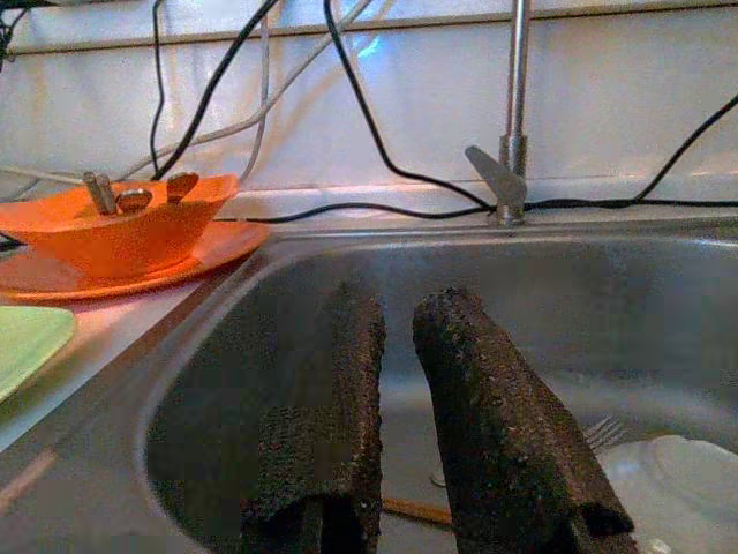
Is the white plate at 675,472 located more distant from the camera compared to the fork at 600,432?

no

